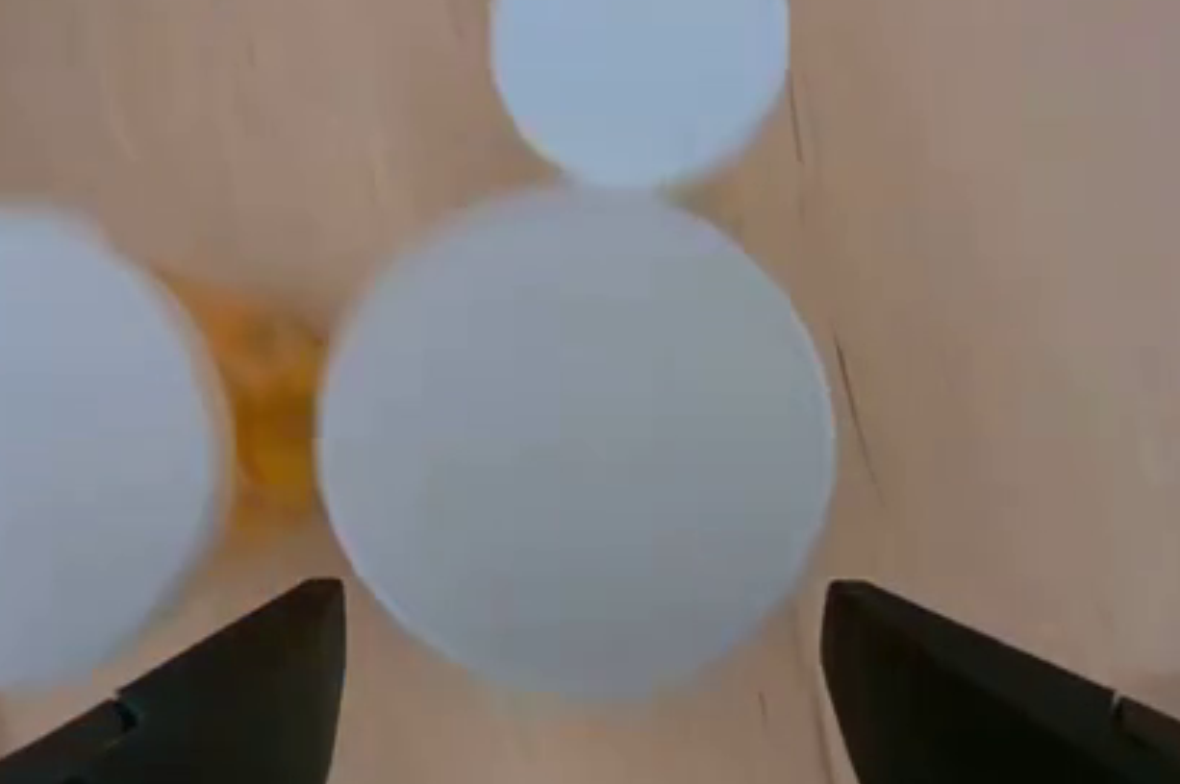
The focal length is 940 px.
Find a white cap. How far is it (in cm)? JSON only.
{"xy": [575, 451], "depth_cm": 8.2}
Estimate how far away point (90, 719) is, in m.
0.070
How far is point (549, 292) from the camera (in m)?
0.080
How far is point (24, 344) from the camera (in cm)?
7.7
